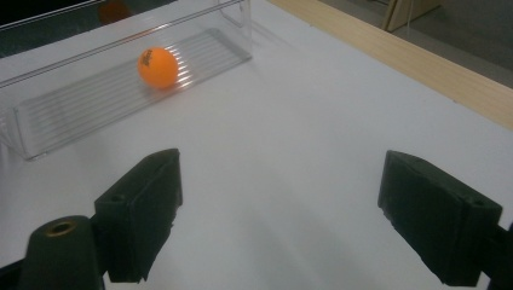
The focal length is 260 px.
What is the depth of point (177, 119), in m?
0.26
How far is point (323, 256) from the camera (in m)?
0.18
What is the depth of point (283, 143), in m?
0.24
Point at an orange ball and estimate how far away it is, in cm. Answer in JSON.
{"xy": [157, 63], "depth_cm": 25.7}
